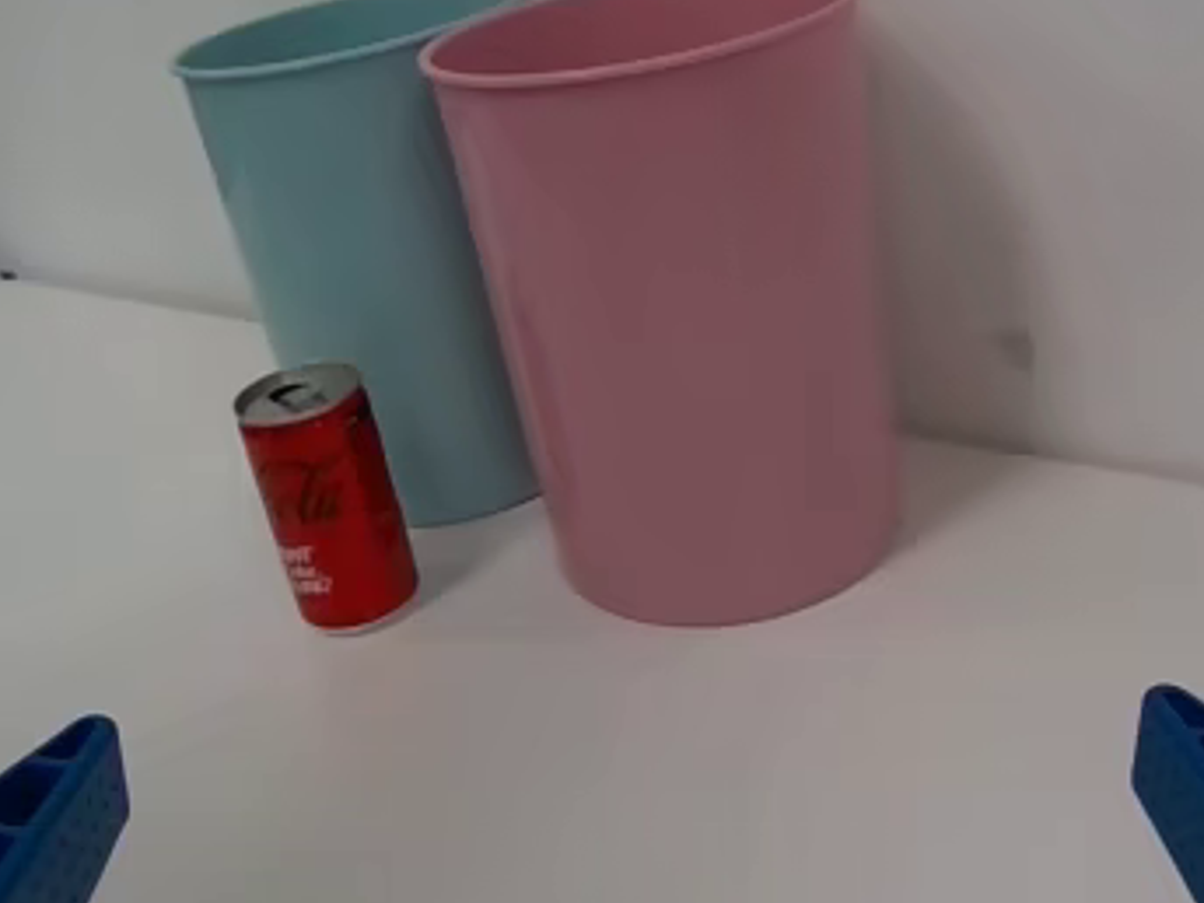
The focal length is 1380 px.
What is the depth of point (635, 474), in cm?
50.9
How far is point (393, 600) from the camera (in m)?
0.572
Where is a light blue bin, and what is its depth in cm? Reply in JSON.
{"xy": [341, 197], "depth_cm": 56.8}
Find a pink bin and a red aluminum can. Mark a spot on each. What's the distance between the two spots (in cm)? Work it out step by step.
Pink bin: at (673, 239), depth ≈ 46.3 cm
Red aluminum can: at (323, 477), depth ≈ 53.6 cm
Gap in the image plane ≈ 15.9 cm
Depth gap = 53.6 - 46.3 = 7.3 cm
Distance = √(gap in the image plane² + depth gap²) = √(15.9² + 7.3²) = 17.5 cm
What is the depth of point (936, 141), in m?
0.569
